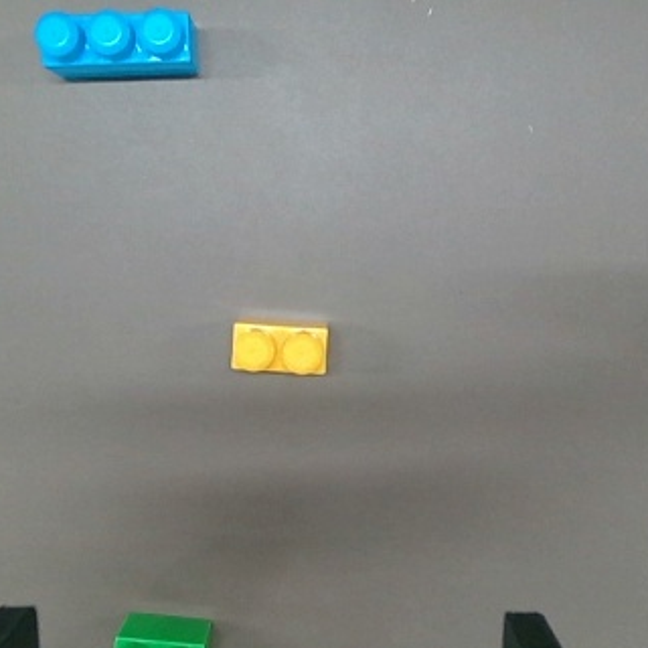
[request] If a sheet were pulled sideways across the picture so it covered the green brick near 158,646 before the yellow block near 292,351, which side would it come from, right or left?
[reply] Left.
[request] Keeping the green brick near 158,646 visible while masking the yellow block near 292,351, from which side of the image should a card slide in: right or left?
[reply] Right.
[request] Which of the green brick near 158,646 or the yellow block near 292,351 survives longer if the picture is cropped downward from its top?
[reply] The green brick.
